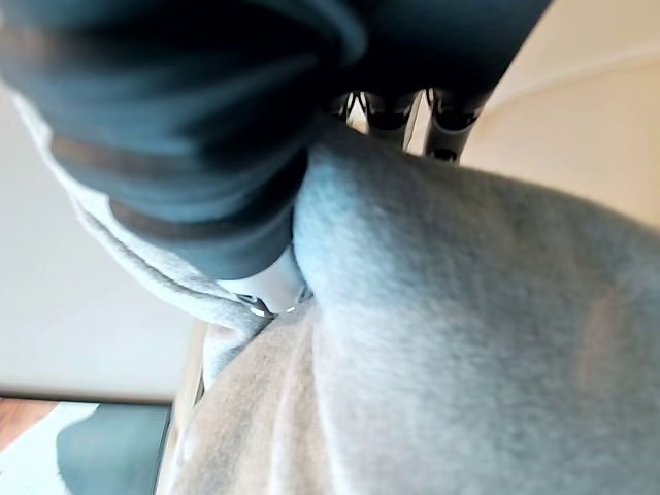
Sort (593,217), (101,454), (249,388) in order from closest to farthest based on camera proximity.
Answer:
(593,217)
(249,388)
(101,454)

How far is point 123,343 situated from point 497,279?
3.809ft

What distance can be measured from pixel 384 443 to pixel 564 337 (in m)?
0.05

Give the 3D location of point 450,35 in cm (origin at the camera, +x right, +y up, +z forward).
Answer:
(2.5, 4.2, 6.1)

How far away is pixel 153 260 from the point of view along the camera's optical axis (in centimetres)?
9.2

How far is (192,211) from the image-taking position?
0.221 feet

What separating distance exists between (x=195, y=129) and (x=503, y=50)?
0.06 m

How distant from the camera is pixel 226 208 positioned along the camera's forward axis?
0.218 feet

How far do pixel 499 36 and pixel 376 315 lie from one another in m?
0.06

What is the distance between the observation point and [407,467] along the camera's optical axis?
0.07 metres

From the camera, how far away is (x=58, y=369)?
0.97 metres

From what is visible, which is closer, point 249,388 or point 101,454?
point 249,388

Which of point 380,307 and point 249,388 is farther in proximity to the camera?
point 249,388

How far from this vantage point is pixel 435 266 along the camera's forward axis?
7.7 cm

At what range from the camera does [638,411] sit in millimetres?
73

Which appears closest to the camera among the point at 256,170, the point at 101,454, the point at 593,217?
the point at 256,170

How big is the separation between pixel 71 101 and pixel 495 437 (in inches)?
3.94

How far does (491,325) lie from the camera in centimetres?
7.8

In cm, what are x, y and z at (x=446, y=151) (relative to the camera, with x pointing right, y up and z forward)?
(4.6, 4.0, 11.7)

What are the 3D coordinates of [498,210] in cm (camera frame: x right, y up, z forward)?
(4.6, 1.3, 8.3)

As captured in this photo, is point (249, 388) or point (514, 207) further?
point (249, 388)

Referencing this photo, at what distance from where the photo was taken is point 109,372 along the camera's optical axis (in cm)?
101.9
